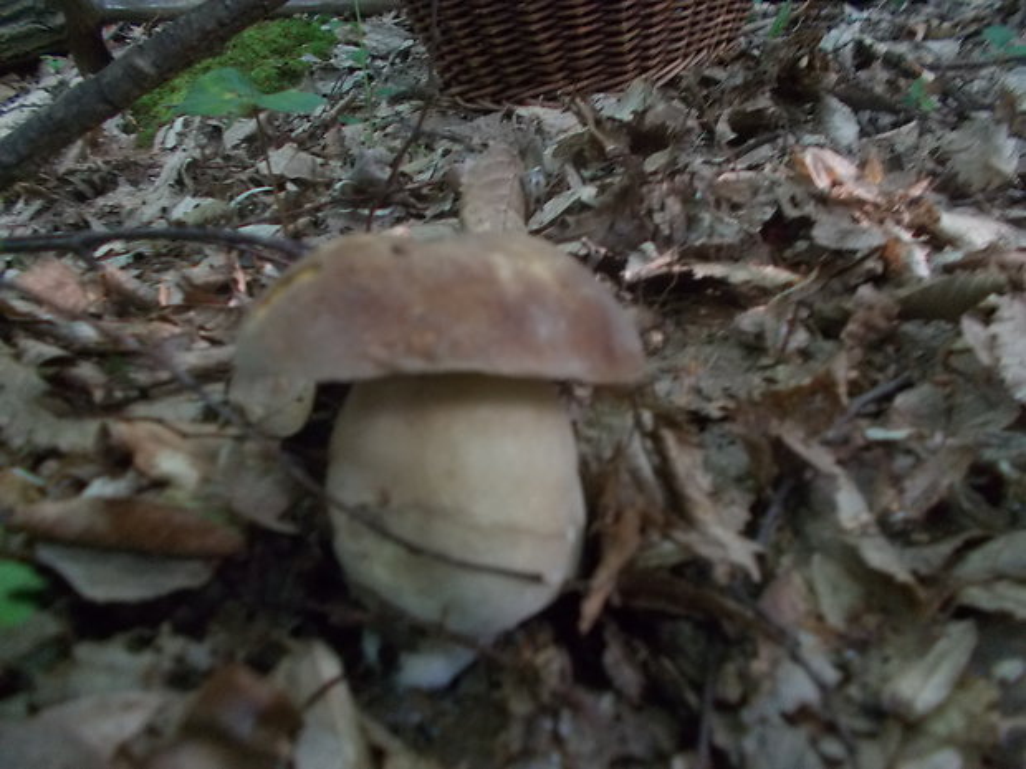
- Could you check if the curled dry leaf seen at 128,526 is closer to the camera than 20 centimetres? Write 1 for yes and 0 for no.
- 0
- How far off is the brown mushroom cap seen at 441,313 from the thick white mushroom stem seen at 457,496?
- 5.7 centimetres.
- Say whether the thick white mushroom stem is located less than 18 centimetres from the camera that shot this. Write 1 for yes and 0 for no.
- 0
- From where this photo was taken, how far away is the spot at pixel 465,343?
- 24.8 centimetres.
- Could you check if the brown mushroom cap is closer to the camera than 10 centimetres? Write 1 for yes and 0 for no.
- 0
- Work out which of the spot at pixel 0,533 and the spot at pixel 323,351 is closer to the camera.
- The spot at pixel 323,351.
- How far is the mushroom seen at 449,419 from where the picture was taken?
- 27.9 centimetres.
